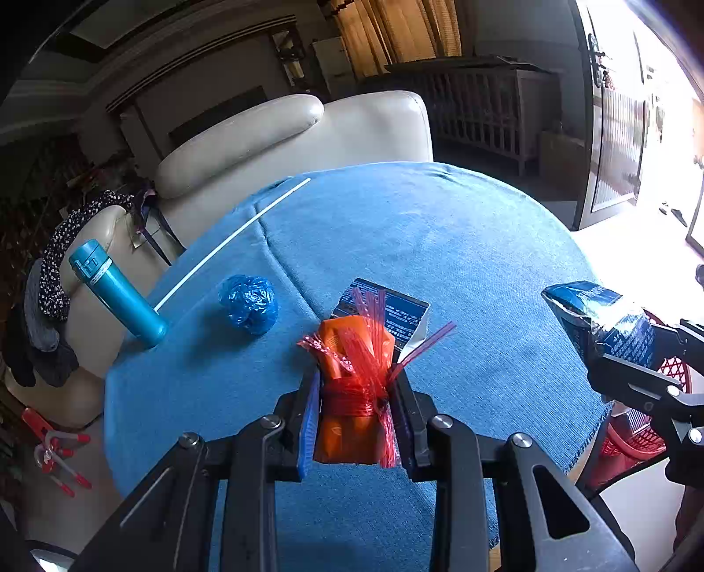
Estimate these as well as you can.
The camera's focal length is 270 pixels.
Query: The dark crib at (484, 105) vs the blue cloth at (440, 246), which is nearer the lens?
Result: I'd say the blue cloth.
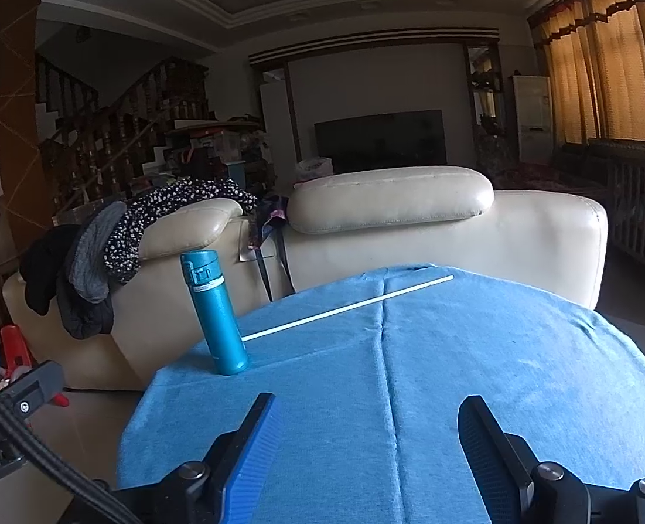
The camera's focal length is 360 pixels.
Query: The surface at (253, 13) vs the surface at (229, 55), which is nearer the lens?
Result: I'd say the surface at (253, 13).
